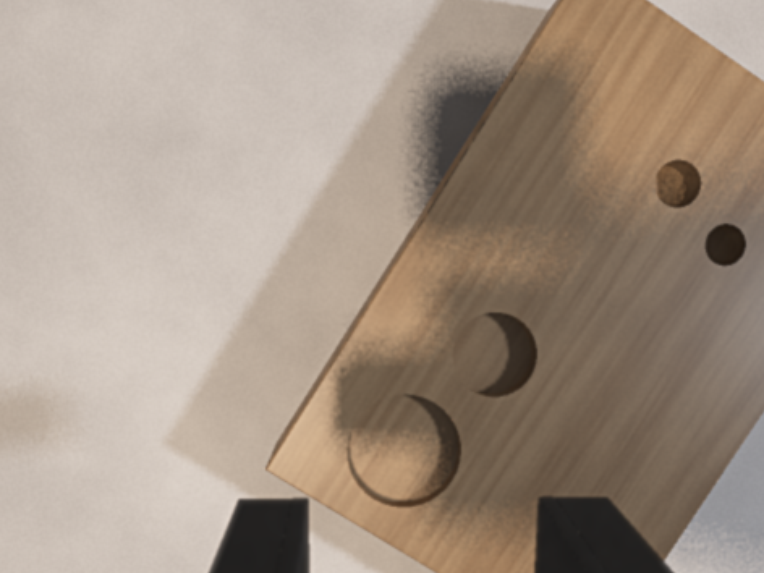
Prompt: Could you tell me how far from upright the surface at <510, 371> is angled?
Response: About 90°.

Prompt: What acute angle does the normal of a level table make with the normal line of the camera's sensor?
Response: About 4°.

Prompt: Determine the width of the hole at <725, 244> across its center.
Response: About 0.4 inches.

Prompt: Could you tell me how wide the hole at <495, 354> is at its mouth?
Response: About 0.9 inches.

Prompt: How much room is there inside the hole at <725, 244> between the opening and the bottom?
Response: About 0.3 inches.

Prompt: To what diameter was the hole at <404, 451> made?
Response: About 1.2 inches.

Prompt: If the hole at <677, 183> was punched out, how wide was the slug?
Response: About 0.5 inches.

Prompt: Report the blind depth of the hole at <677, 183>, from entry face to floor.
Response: About 0.3 inches.

